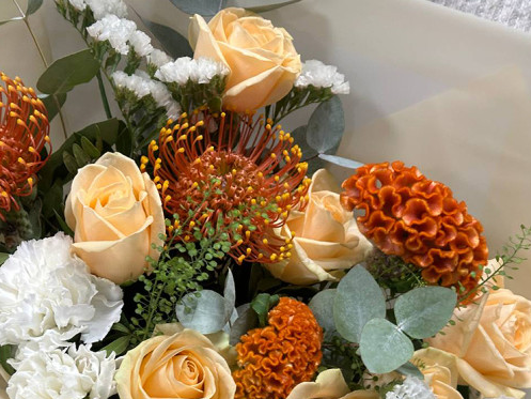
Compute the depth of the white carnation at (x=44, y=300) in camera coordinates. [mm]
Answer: 460 millimeters, roughly.
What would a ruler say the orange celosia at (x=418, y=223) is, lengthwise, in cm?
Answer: It comes to about 7.4 centimeters.
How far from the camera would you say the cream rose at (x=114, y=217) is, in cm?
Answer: Roughly 46.2 centimeters from the viewpoint.
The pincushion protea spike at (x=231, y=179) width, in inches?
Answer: roughly 3.3 inches
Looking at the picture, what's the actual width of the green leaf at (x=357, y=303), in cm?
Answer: That'd be about 2.4 centimeters.
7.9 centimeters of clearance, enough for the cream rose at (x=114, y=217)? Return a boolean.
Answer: True
